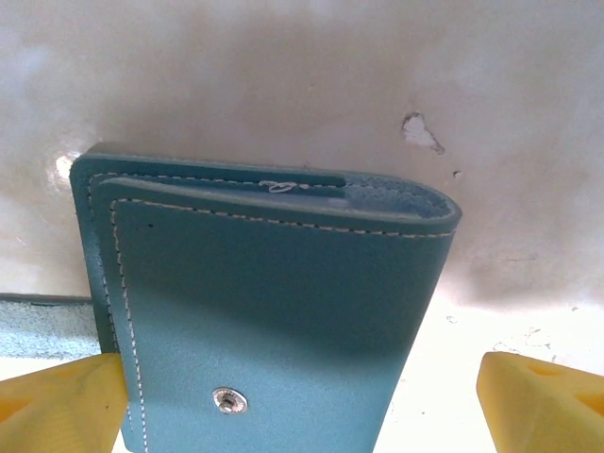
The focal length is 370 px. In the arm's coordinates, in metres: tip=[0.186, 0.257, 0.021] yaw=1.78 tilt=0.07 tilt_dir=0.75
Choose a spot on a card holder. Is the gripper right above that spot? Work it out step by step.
Card holder: pixel (274, 287)
Where the gripper would land: (304, 370)
Offset right in the image ≈ -0.007 m
Offset up in the image ≈ 0.031 m
Image right, in the arm's axes = (cos(yaw), sin(yaw)) = (cos(1.78), sin(1.78)) = (-0.208, 0.978)
Image up, in the arm's axes = (-sin(yaw), cos(yaw)) = (-0.978, -0.208)
Move = offset right · image right + offset up · image up = -0.007 · (-0.208, 0.978) + 0.031 · (-0.978, -0.208) = (-0.029, -0.013) m
New position = tip + move = (0.186, 0.257) + (-0.029, -0.013) = (0.157, 0.244) m
Length of the move = √((-0.029)² + (-0.013)²) = 0.032 m
Lined up (within 0.02 m)? 0.032 ≥ 0.02, so no
